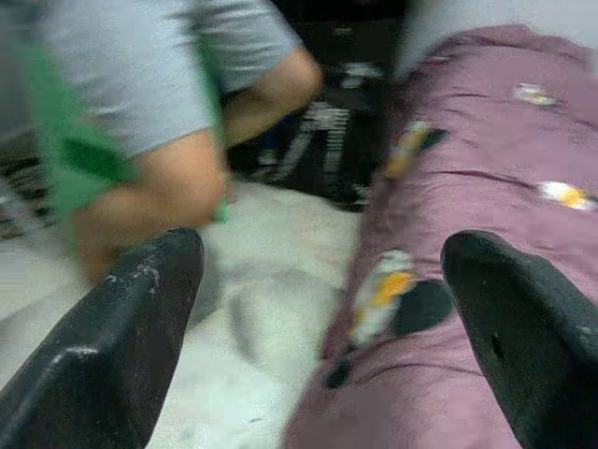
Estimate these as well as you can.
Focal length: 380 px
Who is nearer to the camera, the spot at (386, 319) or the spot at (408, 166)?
The spot at (386, 319).

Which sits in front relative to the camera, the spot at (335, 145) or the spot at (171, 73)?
The spot at (171, 73).

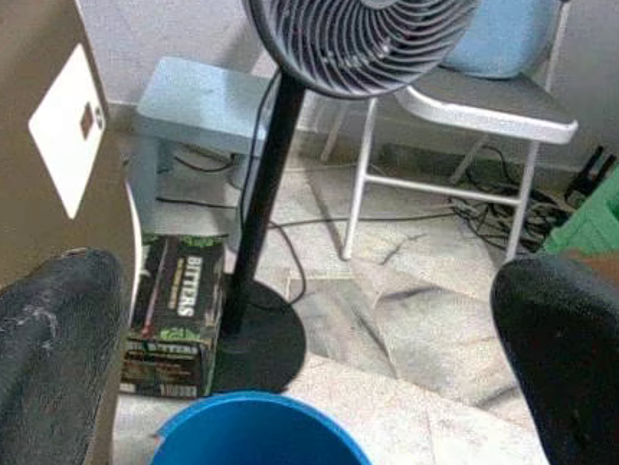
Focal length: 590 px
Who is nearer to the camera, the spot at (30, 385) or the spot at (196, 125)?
The spot at (30, 385).

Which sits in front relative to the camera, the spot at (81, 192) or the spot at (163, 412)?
The spot at (81, 192).

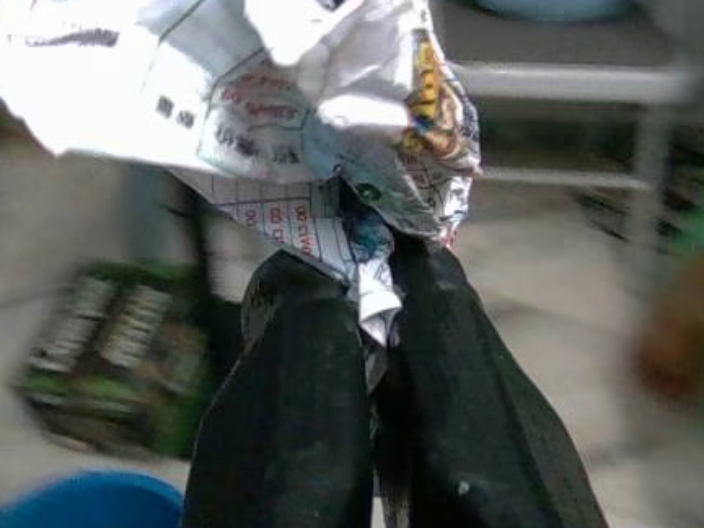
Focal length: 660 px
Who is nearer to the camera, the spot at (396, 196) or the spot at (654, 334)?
The spot at (396, 196).

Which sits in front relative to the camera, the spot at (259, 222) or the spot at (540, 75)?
The spot at (259, 222).

